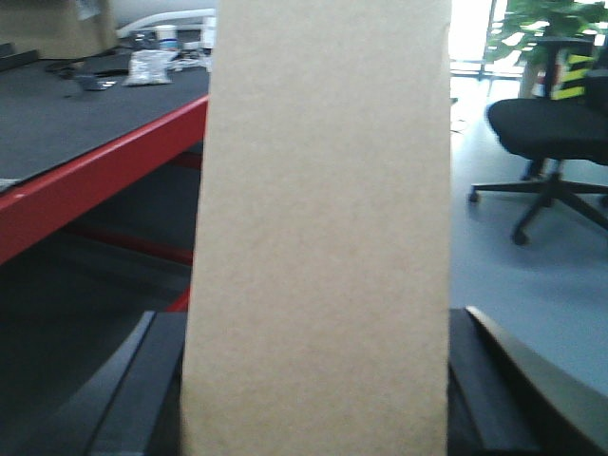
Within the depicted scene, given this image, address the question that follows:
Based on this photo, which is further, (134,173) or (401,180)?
(134,173)

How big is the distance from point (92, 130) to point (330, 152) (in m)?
1.093

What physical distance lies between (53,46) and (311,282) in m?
1.888

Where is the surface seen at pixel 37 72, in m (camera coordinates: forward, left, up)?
(1.588, 0.890, 0.469)

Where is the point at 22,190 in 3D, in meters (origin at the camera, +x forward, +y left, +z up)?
(0.818, 0.485, 0.039)

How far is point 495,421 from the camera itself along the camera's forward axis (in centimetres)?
7.5

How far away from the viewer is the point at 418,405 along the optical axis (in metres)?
0.082

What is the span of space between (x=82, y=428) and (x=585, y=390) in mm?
77

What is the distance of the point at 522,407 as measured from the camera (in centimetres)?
7.7

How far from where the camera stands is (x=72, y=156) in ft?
3.078

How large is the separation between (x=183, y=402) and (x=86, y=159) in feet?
3.142

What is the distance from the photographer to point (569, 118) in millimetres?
1805

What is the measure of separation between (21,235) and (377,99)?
2.947ft

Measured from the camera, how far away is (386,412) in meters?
0.083

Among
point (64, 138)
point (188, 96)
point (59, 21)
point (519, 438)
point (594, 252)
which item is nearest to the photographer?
point (519, 438)

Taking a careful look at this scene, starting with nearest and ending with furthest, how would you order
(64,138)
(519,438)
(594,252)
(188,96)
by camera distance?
(519,438) < (64,138) < (188,96) < (594,252)

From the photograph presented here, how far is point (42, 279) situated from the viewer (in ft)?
5.960

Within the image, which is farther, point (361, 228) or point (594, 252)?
point (594, 252)

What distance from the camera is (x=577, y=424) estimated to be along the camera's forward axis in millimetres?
64

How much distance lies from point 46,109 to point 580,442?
4.514 feet

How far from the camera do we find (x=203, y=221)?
0.087m

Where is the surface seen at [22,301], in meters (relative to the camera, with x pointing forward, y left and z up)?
(1.713, 1.015, -0.321)

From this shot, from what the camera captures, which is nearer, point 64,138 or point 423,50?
point 423,50
